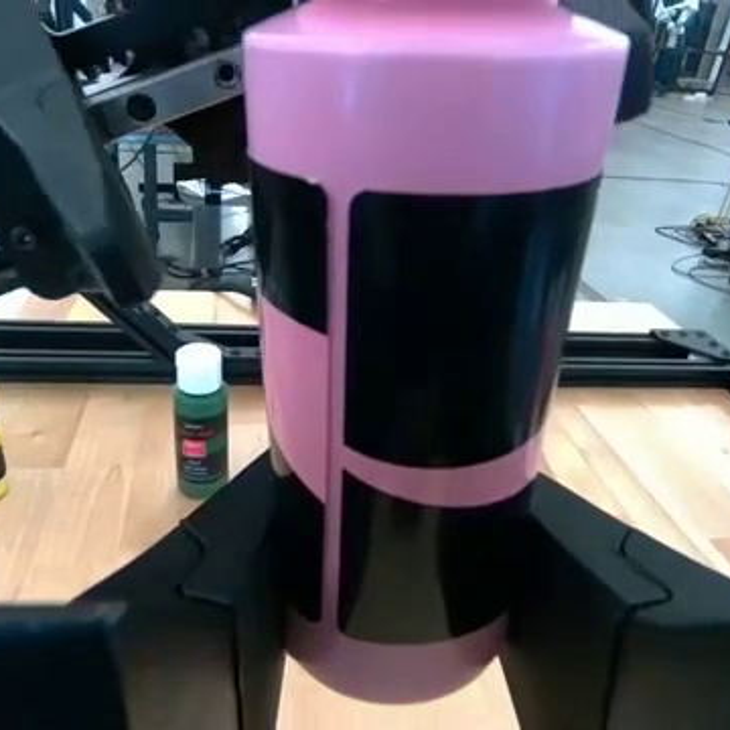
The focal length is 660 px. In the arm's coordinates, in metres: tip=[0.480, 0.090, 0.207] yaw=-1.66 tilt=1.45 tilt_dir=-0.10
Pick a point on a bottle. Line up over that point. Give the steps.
Bottle: pixel (422, 325)
Spot straight below the gripper: below the picture
Error right in the picture ≈ -0.004 m
Error up in the picture ≈ -0.032 m (measured in the arm's xy plane; from this camera angle, the point appears above the landing spot)
Picture right, in the arm's axes = (cos(yaw), sin(yaw)) = (cos(-1.66), sin(-1.66)) = (-0.089, -0.996)
Picture up, in the arm's axes = (-sin(yaw), cos(yaw)) = (0.996, -0.089)
Move = error right · picture right + error up · picture up = -0.004 · (-0.089, -0.996) + (-0.032) · (0.996, -0.089) = (-0.032, 0.007) m
New position = tip + move = (0.480, 0.090) + (-0.032, 0.007) = (0.448, 0.097) m
Distance to move = √((-0.032)² + 0.007²) = 0.033 m
Already lined up (within 0.02 m)? 0.033 ≥ 0.02, so no
